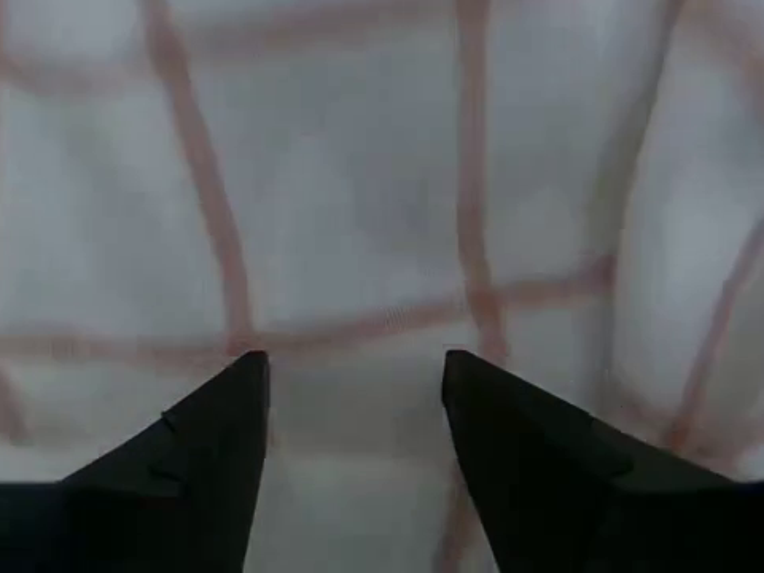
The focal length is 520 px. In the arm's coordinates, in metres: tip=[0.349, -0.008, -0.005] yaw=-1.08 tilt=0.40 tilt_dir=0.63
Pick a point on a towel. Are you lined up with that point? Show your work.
Towel: at (347, 343)
Where the gripper would land: (358, 370)
Offset right in the image ~ -0.002 m
Offset up in the image ~ 0.007 m
Image right, in the arm's axes = (cos(yaw), sin(yaw)) = (cos(-1.08), sin(-1.08)) = (0.471, -0.882)
Image up, in the arm's axes = (-sin(yaw), cos(yaw)) = (0.882, 0.471)
Move = offset right * image right + offset up * image up = -0.002 * (0.471, -0.882) + 0.007 * (0.882, 0.471) = (0.005, 0.005) m
Goal = tip + move = (0.349, -0.008) + (0.005, 0.005) = (0.354, -0.003) m
Length of the move = sqrt(0.005**2 + 0.005**2) = 0.007 m
Lined up (within 0.02 m)? 0.007 < 0.02, so yes
